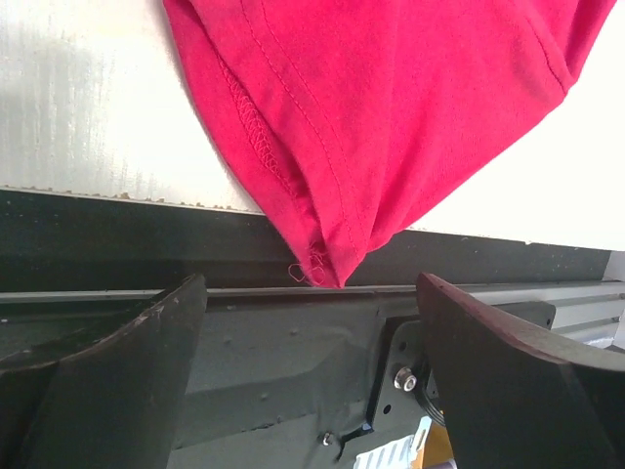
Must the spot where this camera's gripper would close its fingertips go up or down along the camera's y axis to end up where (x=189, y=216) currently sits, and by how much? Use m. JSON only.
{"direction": "up", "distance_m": 0.026}

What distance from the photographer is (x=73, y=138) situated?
0.113m

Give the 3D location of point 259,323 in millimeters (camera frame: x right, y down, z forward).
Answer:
(-24, 36, 165)

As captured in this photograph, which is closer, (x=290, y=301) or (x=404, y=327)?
(x=290, y=301)

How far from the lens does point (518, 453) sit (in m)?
0.079

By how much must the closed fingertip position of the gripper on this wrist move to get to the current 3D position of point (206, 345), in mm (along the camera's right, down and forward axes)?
(-42, 25, 3)

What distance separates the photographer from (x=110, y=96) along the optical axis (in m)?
0.115

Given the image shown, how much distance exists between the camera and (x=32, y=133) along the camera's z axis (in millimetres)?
107

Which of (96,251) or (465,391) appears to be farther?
(96,251)

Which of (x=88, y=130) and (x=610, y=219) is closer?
(x=88, y=130)

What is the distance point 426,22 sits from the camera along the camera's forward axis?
170mm

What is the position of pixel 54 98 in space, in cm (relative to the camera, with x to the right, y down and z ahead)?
(-7.4, -4.0, 10.8)

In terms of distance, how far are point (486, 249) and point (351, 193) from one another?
0.547 ft

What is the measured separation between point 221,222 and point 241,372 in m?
0.067

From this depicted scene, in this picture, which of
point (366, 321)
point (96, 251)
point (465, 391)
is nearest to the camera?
point (465, 391)

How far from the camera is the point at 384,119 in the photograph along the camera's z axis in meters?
0.158

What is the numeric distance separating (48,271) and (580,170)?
353 millimetres

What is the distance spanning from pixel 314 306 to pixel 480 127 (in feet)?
0.433

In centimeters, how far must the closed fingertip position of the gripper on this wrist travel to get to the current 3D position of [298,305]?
3.1

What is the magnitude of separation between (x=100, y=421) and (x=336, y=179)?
0.371ft

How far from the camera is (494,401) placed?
0.088m

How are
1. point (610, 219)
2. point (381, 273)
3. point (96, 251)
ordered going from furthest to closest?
1. point (610, 219)
2. point (381, 273)
3. point (96, 251)

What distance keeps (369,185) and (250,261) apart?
6.1 cm

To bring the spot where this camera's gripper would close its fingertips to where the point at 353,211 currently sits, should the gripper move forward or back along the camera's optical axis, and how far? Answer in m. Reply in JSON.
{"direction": "forward", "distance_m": 0.020}

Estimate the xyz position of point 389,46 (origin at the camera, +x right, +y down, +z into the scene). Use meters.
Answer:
(0.030, -0.077, 0.151)

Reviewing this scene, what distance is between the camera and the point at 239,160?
140mm

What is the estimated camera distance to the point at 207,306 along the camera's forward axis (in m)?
0.152
